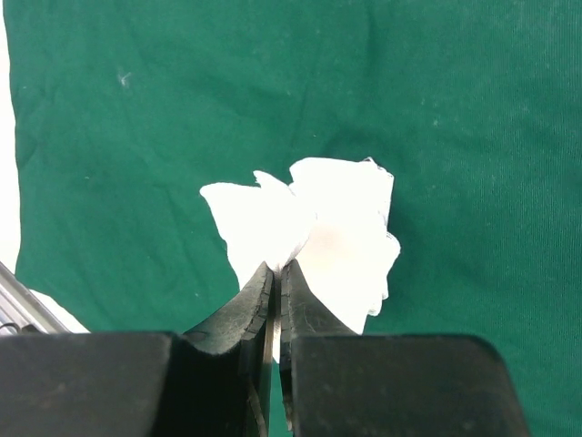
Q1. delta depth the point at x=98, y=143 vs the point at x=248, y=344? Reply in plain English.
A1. It's 22.4 cm deeper.

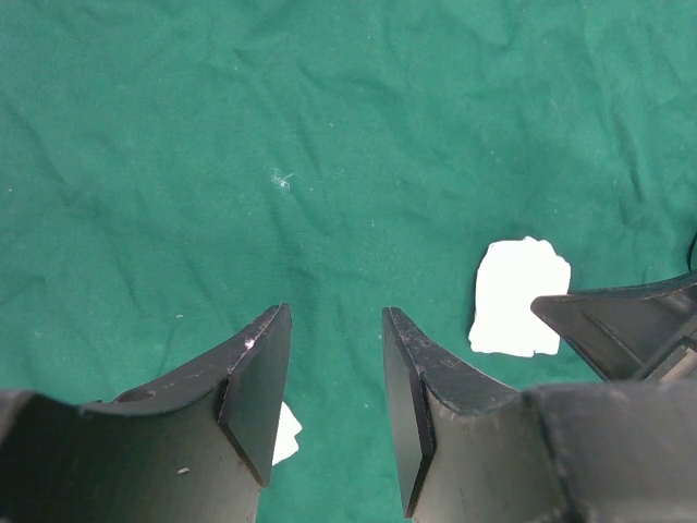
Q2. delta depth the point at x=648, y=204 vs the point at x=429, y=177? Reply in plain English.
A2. It's 7.2 cm deeper.

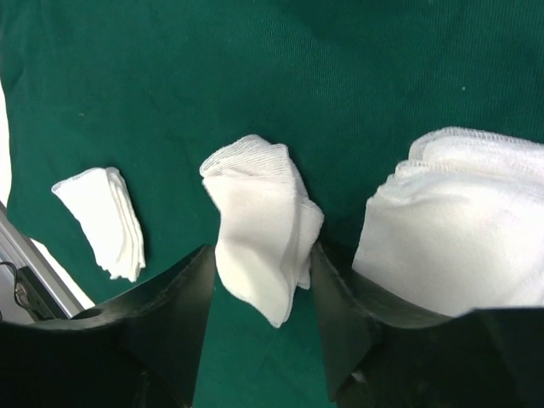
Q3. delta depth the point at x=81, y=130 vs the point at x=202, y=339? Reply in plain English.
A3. It's 11.5 cm deeper.

